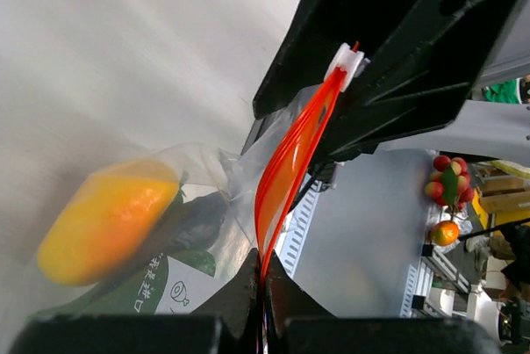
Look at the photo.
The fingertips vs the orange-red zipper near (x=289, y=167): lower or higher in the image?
lower
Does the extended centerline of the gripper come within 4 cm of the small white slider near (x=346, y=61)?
no
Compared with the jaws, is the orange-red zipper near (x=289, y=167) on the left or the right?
right
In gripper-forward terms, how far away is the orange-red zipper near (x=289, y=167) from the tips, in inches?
0.6
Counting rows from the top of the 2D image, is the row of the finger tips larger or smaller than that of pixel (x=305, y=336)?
smaller
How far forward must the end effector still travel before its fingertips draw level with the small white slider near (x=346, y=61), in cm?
5.4
